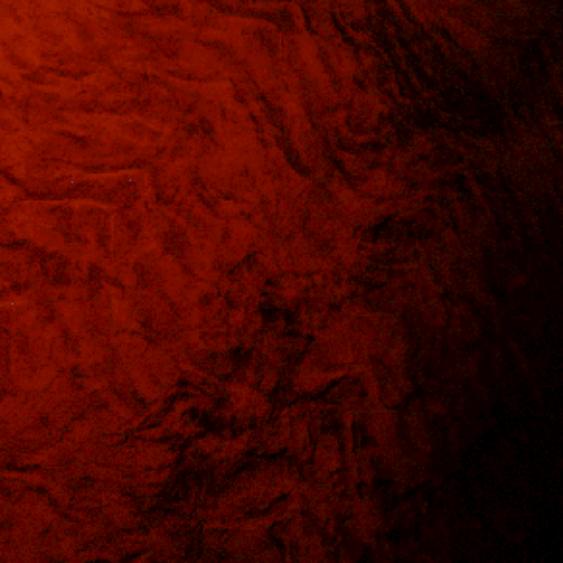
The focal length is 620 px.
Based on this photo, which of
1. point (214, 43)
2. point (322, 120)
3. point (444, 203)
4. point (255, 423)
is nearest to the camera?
point (255, 423)

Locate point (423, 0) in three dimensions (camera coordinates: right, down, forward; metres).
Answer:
(0.90, -1.80, 3.75)

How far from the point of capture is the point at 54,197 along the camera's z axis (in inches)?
99.6

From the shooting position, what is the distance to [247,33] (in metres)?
3.09

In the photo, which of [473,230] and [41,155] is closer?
[41,155]

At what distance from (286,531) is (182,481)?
1.65 feet

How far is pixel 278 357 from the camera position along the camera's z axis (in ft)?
9.34

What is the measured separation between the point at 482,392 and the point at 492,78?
200cm

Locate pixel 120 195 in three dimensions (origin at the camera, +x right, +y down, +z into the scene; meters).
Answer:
(-0.70, -0.39, 2.66)

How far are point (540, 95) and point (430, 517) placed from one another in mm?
2766

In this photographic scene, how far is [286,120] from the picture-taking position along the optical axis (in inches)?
122

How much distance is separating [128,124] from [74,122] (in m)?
0.24

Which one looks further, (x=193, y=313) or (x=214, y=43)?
(x=214, y=43)

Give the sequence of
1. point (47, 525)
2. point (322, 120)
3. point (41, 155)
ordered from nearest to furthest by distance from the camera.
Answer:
point (47, 525)
point (41, 155)
point (322, 120)

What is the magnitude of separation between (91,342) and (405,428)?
60.8 inches

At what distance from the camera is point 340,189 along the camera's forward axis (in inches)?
125

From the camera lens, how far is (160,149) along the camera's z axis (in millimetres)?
2770

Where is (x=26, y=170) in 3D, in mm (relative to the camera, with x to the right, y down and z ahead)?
(-1050, -468, 2484)

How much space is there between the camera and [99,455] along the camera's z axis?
2.44 meters

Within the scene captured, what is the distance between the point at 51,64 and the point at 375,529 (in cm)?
250

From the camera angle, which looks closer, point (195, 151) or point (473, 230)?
point (195, 151)

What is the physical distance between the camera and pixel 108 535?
7.92 ft

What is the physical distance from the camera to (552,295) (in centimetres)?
371
